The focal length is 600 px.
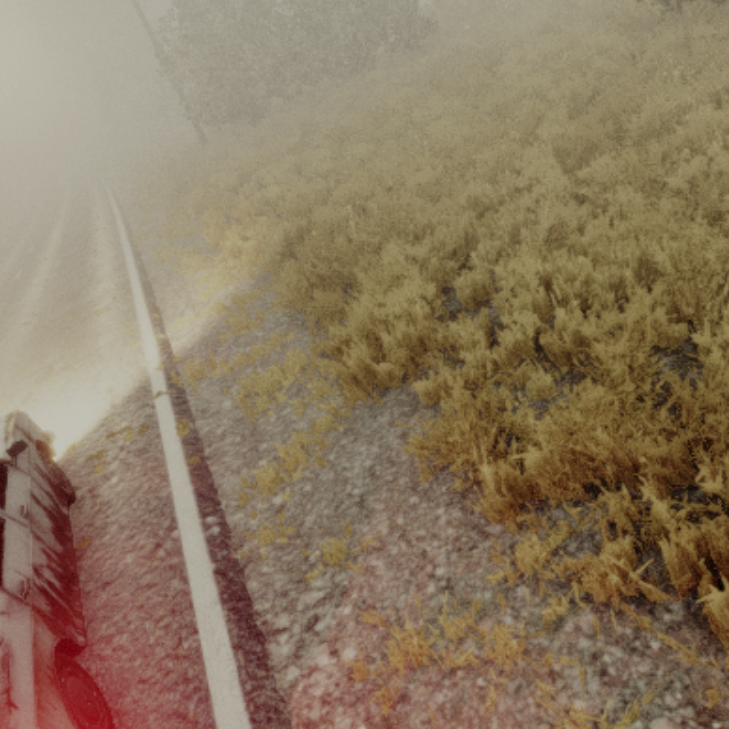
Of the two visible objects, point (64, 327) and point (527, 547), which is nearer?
point (527, 547)

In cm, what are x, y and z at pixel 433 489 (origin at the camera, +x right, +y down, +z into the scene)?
(44, 81, 407)

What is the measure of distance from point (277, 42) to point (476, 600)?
21.1 metres

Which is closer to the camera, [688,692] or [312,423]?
[688,692]

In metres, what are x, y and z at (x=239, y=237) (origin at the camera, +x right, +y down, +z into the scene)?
(-2.23, -2.27, 10.43)

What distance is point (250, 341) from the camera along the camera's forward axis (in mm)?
7279

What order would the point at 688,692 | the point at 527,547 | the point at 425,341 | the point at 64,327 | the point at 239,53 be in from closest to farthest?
the point at 688,692 < the point at 527,547 < the point at 425,341 < the point at 64,327 < the point at 239,53

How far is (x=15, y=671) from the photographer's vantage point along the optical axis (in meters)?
2.69

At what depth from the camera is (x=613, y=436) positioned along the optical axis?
3.30m

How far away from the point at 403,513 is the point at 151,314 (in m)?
6.84

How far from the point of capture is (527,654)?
2975mm

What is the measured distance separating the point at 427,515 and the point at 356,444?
1.06m

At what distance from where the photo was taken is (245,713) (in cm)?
318

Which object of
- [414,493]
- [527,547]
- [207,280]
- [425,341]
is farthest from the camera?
[207,280]

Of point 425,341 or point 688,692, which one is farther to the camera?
point 425,341

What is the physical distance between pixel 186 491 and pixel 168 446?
2.91 feet

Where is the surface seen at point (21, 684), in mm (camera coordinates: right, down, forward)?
(-1502, 1390, 2647)

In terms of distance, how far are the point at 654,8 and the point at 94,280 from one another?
1174 cm

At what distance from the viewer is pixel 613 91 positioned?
764 cm

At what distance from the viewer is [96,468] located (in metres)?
5.86

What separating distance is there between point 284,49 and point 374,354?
1815 cm

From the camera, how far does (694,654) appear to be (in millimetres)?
2599

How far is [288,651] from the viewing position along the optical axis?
11.5ft
